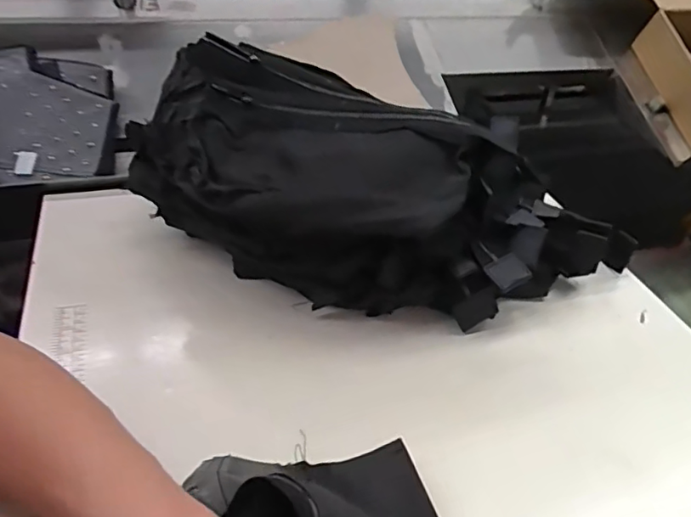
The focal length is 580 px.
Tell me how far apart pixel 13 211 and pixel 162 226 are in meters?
0.173

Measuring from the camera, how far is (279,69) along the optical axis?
1.691 ft

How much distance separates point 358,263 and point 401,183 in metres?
0.074

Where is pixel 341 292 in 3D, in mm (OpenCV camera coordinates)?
(-3, 28, 469)

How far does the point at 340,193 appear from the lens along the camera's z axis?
0.420 meters

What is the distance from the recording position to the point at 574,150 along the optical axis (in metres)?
2.029

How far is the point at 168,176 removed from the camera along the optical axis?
454mm

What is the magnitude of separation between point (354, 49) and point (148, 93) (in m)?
0.350

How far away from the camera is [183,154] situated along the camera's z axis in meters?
0.453

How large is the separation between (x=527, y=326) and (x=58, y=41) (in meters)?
0.753

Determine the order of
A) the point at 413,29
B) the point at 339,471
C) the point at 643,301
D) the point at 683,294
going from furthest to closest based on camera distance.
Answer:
1. the point at 683,294
2. the point at 413,29
3. the point at 643,301
4. the point at 339,471

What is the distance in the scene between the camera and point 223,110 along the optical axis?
48.8cm

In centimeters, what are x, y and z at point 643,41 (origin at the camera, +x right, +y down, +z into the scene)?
(56.5, -41.2, 109.1)

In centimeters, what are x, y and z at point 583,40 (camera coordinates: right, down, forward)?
(46.8, -42.9, 113.3)

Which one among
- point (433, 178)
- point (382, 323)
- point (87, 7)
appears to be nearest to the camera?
point (433, 178)

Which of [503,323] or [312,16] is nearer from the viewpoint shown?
[503,323]

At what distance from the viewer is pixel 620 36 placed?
3.676ft

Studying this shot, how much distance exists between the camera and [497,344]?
478 mm

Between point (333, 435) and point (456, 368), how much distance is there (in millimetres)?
114

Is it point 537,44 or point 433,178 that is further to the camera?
point 537,44

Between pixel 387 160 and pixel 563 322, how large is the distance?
21.7cm

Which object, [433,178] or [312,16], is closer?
[433,178]

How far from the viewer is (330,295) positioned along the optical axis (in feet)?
1.548
